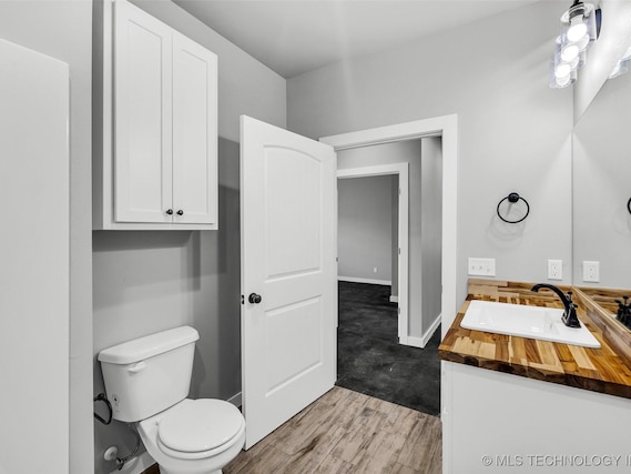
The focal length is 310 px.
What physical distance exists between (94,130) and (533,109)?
220 cm

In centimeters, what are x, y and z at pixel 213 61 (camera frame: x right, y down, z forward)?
(-54, -94, 171)

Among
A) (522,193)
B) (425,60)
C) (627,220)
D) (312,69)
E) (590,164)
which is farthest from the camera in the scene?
(312,69)

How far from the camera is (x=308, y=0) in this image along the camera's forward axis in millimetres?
1771

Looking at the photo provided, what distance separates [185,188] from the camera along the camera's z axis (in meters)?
1.59

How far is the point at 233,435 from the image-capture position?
53.3 inches

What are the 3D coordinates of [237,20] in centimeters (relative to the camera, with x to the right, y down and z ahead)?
(-48, -134, 197)

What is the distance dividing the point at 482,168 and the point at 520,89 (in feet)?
1.55

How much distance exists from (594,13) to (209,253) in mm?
2305

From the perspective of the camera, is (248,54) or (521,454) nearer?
(521,454)

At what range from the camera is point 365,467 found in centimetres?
164

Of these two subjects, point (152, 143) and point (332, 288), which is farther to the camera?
point (332, 288)

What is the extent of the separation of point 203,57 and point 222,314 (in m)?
1.53

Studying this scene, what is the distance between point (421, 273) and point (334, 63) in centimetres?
220

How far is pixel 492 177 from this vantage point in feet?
6.07

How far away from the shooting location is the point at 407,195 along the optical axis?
134 inches

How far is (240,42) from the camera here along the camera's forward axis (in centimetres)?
220

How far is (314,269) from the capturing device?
2.27 m

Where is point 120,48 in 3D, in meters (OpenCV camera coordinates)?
(-0.80, -0.78, 1.33)

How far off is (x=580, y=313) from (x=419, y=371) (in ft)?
5.11

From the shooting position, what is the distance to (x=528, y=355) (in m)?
1.01

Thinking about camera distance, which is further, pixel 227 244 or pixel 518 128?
pixel 227 244

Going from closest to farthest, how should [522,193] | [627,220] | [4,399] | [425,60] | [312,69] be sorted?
[4,399]
[627,220]
[522,193]
[425,60]
[312,69]
